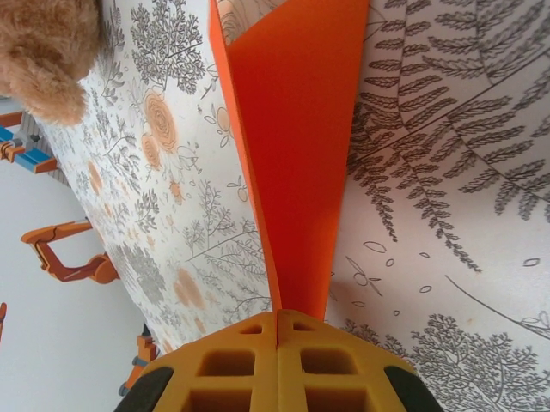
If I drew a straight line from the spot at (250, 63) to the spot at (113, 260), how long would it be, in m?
About 0.582 meters
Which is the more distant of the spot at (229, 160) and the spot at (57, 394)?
The spot at (57, 394)
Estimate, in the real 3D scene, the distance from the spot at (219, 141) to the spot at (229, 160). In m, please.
About 0.012 meters
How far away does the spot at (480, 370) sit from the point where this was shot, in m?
About 0.120 meters
